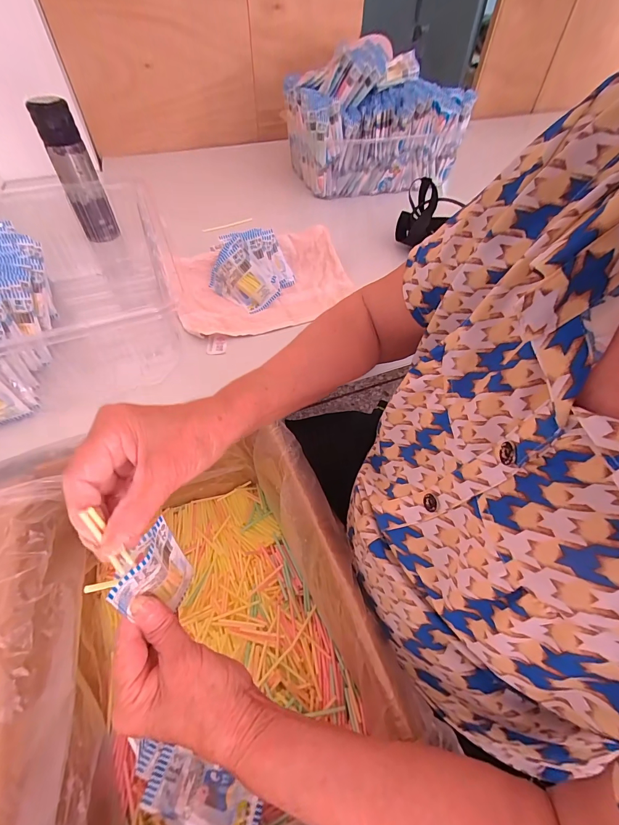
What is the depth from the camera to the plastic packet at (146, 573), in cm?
27.5
